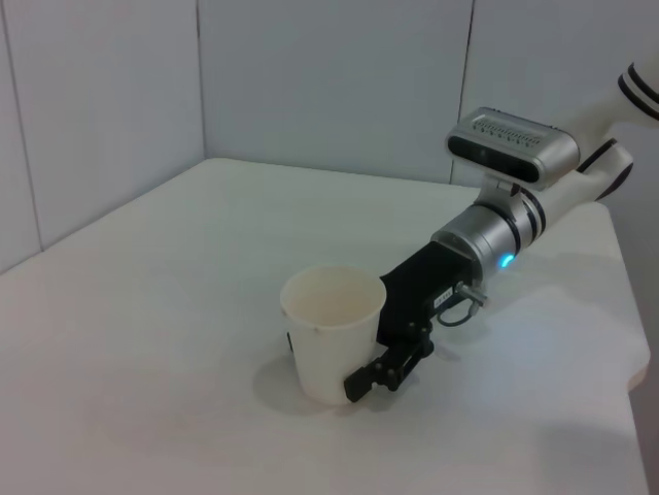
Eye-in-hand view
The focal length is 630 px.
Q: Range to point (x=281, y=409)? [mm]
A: 438
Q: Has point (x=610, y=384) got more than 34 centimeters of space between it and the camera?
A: yes
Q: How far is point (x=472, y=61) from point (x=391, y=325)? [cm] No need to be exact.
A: 51
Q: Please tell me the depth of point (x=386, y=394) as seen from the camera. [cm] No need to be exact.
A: 46
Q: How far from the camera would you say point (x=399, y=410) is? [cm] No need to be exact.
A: 44
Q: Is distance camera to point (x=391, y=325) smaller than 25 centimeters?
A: no
